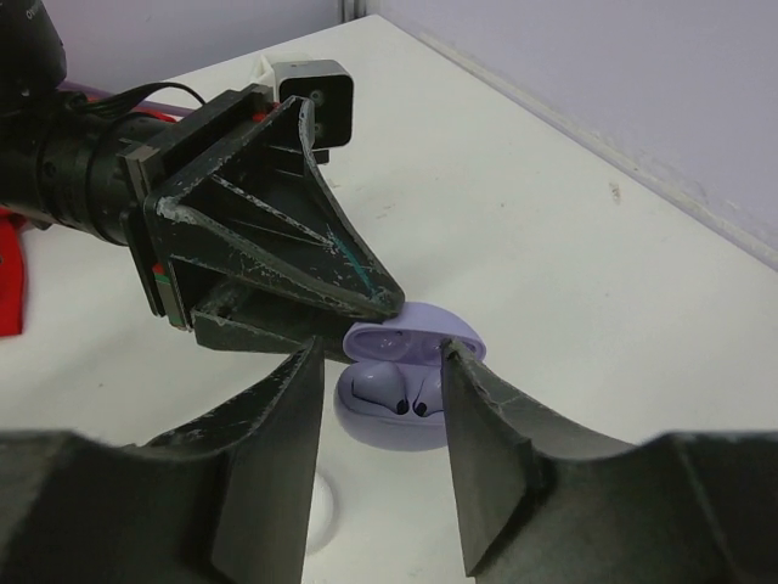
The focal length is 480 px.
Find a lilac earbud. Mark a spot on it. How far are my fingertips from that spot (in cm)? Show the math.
Where the fingertips would meet: at (383, 347), depth: about 14.9 cm
Lilac earbud: at (377, 382), depth: about 14.9 cm
Forward = object depth - fingertip depth = 14.9 - 14.9 = 0.0 cm
Right of the fingertips: about -0.2 cm
Down from the fingertips: about 1.1 cm
Straight-line distance = sqrt(forward^2 + right^2 + down^2) = sqrt(0.0^2 + (-0.2)^2 + 1.1^2) = 1.1 cm
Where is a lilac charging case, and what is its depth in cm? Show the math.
Location: (406, 341)
Edges: (370, 443), (433, 305)
Size in pixels = sqrt((433 - 370)^2 + (443 - 305)^2) = 152 px
Actual size: about 5.0 cm
Distance from the camera = focal length * actual size / size in pixels = 480 * 5.0 / 152 = 15.8 cm
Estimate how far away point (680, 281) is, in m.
0.423
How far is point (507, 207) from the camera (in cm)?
46.7
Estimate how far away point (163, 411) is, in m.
0.327
